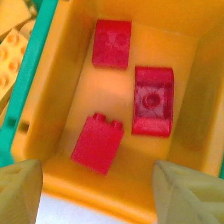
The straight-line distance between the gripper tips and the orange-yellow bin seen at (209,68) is 0.113 m.
